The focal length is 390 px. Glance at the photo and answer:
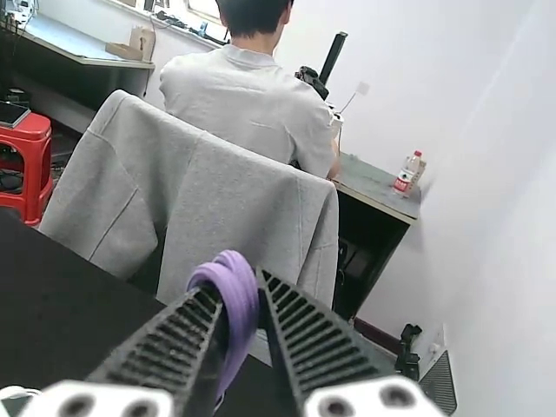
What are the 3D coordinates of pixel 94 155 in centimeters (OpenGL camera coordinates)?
(-34.3, 9.4, -75.7)

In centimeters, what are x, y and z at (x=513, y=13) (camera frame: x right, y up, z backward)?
(94.6, 75.1, -153.4)

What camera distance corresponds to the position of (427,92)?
1715 millimetres

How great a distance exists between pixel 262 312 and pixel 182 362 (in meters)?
0.033

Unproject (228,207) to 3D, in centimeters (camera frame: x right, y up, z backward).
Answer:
(-8.4, -0.5, -73.2)

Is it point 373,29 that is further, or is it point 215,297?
point 373,29

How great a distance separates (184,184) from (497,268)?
3.723 feet

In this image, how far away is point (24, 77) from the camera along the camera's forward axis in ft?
7.451

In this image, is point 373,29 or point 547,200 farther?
point 373,29

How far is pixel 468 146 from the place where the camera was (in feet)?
5.441

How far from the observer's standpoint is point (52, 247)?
652mm

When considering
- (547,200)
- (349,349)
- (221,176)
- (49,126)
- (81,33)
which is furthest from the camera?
(81,33)

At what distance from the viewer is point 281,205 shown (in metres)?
0.710

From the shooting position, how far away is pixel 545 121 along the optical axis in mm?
1391

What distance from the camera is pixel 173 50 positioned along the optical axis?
7.310 ft

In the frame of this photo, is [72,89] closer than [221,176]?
No

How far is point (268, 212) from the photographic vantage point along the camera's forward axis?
723 mm

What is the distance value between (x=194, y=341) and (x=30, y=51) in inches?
103.35

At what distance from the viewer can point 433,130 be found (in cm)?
173.9

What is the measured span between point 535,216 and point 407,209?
40.9 centimetres

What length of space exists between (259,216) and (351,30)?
136.7 cm

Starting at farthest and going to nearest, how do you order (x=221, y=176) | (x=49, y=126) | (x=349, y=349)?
1. (x=49, y=126)
2. (x=221, y=176)
3. (x=349, y=349)

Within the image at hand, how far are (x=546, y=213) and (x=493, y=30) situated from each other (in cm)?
82.5
